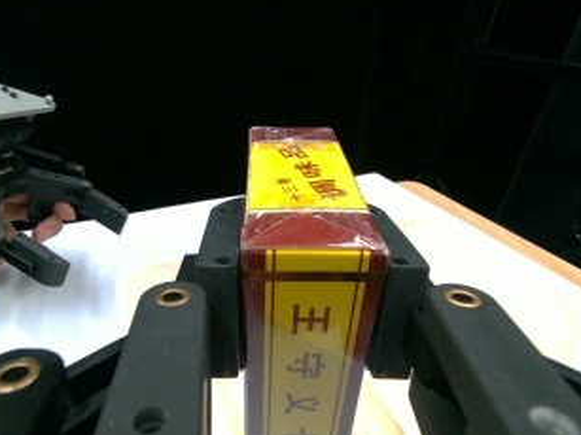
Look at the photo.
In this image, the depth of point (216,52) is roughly 98.5 cm.
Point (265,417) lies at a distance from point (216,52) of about 101.0 cm.
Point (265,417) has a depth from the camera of 9.6 cm.
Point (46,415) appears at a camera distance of 5.2 cm.
